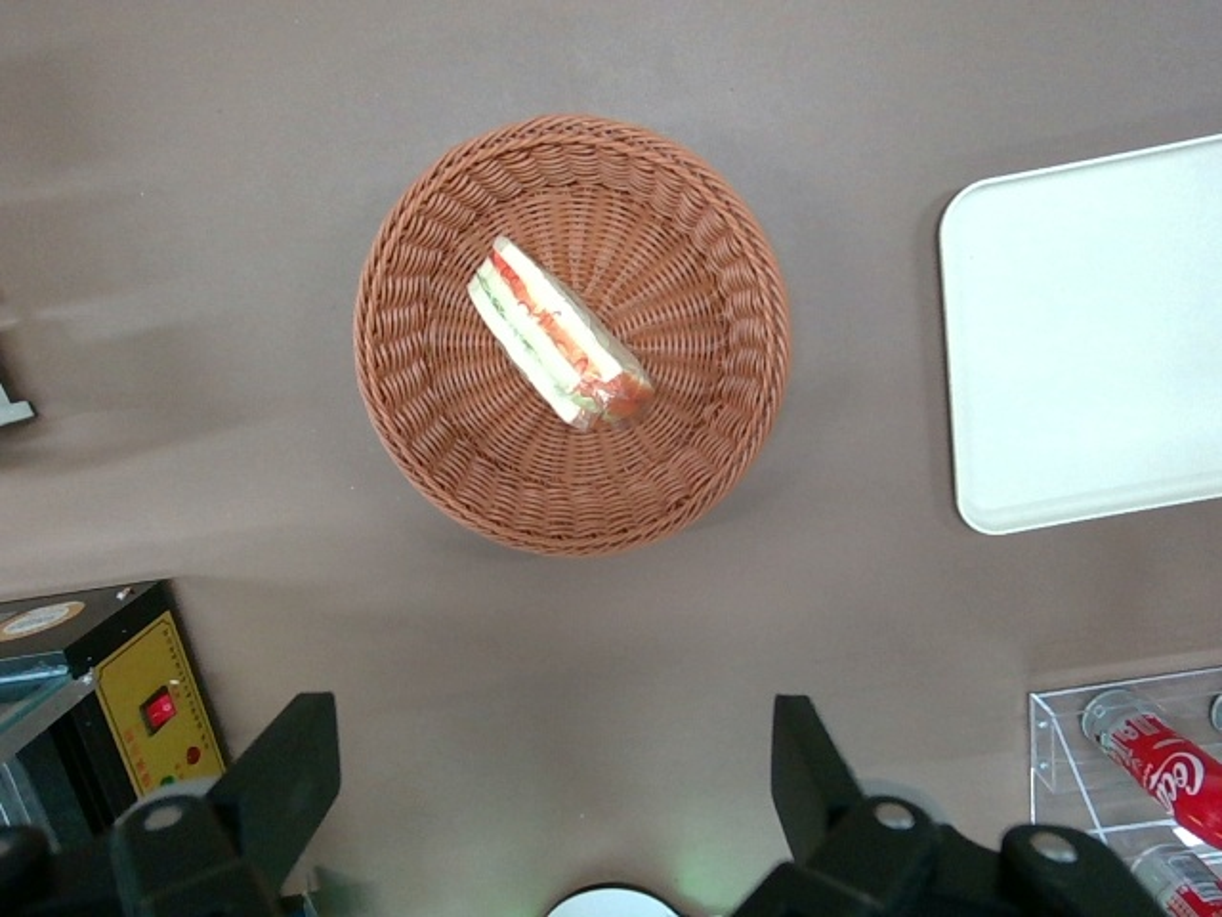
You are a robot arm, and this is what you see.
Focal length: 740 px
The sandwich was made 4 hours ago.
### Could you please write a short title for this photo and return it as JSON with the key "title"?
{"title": "Wrapped Sandwich in a Round Wicker Basket"}

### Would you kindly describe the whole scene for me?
A wrapped sandwich sits in a round woven basket on a plain greyish-brown surface, with a white tray to the right. A black and yellow appliance with a red switch is at the lower left, and red-labelled Coca-Cola bottles lie in a clear holder at the lower right. Two dark gripper fingers reach in from the bottom edge.

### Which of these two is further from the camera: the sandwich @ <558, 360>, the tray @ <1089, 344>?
The tray.

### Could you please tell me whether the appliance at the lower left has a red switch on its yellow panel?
Yes, it does.

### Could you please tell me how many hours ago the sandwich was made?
The sandwich was made 4 hours ago.

